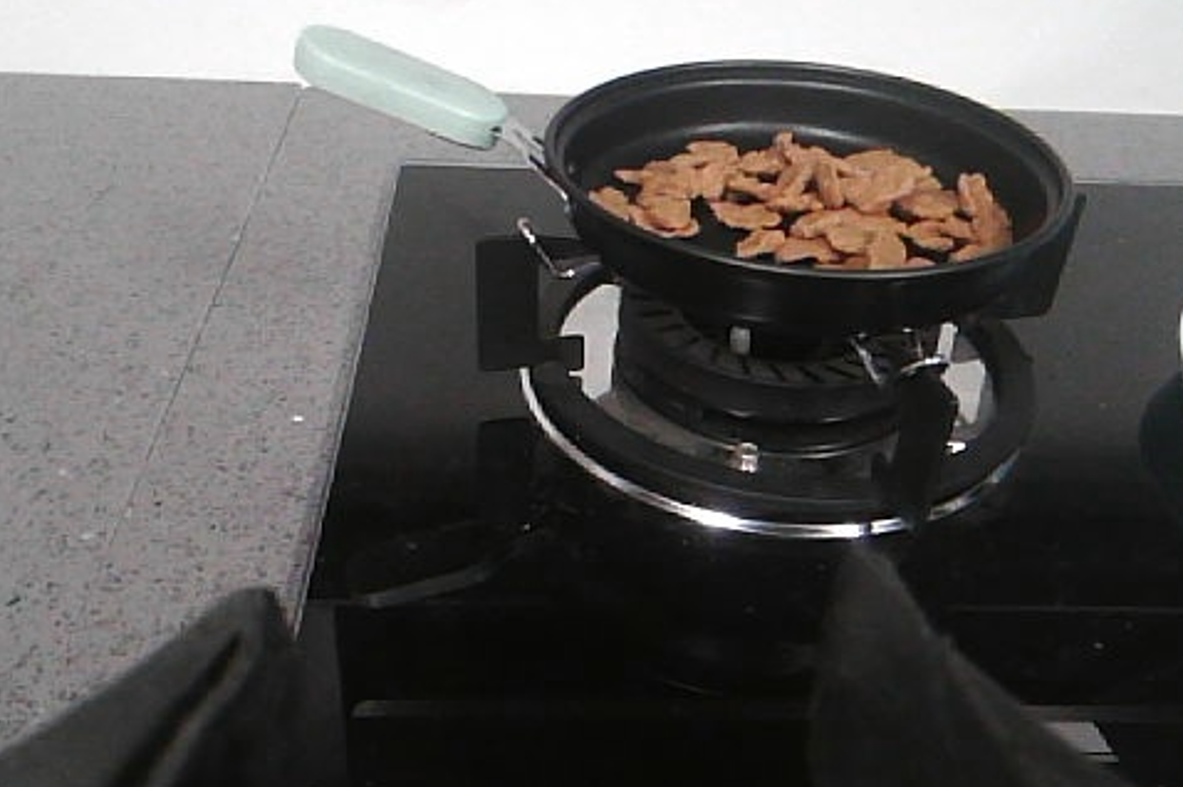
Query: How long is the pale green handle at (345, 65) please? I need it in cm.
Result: Around 6 cm.
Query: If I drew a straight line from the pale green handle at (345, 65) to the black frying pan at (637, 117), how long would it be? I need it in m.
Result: Around 0.12 m.
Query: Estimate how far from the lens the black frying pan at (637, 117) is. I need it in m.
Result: Around 0.44 m.
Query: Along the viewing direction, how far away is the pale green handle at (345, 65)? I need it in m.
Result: Around 0.36 m.
